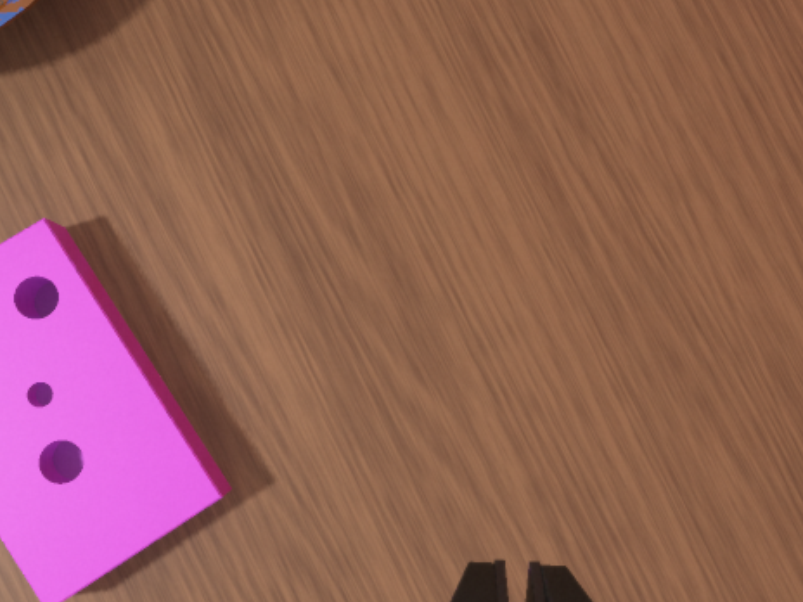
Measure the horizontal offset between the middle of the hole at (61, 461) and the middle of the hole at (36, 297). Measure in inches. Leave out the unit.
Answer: 1.7
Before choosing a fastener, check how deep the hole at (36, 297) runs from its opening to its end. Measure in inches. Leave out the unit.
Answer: 0.5
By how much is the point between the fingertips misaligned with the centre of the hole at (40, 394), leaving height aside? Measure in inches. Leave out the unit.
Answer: 4.2
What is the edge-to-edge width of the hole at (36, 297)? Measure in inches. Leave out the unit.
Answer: 0.5
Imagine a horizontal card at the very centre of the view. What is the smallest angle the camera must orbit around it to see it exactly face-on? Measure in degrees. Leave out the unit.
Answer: 6
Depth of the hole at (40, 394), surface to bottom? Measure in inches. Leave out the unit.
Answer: 0.2
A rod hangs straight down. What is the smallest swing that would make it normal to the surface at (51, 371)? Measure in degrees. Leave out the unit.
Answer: 0
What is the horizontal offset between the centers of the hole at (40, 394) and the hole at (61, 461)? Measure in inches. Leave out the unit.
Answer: 0.7
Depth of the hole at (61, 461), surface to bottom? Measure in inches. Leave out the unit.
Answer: 0.4
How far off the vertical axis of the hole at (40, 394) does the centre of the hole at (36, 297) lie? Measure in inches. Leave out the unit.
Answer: 1.0
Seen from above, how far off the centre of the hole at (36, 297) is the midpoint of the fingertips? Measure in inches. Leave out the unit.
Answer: 4.6
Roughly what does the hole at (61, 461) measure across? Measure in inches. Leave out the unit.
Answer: 0.5
